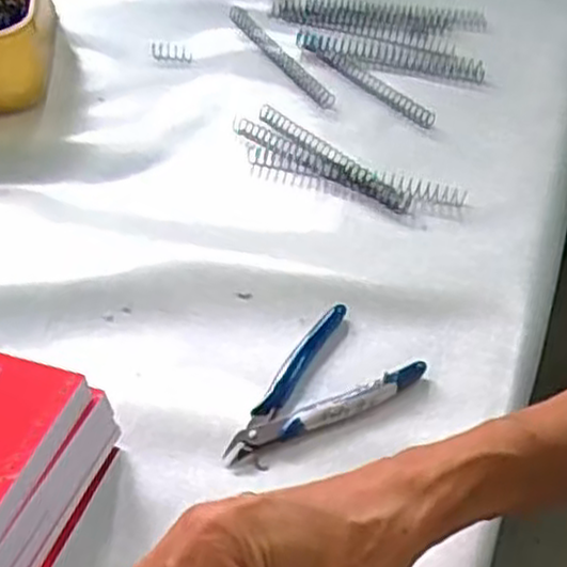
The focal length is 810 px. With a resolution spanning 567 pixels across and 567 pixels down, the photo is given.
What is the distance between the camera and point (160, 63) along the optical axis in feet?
2.373

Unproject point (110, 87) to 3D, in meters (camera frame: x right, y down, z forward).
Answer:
(-0.142, -0.161, 0.701)

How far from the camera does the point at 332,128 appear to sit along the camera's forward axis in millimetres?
641

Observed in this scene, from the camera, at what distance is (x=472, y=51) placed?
70.7 cm

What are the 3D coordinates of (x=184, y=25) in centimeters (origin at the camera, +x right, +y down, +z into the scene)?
(-8.9, -23.2, 77.1)

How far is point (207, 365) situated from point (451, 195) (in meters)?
0.213

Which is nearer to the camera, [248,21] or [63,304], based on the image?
[63,304]

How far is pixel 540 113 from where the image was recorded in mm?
639

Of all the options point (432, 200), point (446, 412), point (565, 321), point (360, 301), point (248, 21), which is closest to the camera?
point (446, 412)

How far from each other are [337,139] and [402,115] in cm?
5.7

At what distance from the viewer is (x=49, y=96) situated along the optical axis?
69.3 centimetres

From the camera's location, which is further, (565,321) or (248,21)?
(565,321)

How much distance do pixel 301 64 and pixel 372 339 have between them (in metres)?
0.315

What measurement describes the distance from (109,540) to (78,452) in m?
0.049

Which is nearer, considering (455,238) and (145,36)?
(455,238)

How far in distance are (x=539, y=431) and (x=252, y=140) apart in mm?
386

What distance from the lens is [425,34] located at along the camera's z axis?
73.4 centimetres

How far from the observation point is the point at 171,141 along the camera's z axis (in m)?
0.638

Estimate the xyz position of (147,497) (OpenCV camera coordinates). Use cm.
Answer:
(-7.0, 11.0, 41.4)

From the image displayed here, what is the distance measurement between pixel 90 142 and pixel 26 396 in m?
0.309

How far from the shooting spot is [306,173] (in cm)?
60.5

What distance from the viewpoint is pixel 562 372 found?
1583 mm

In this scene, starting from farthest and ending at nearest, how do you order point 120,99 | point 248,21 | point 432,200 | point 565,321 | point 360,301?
1. point 565,321
2. point 248,21
3. point 120,99
4. point 432,200
5. point 360,301
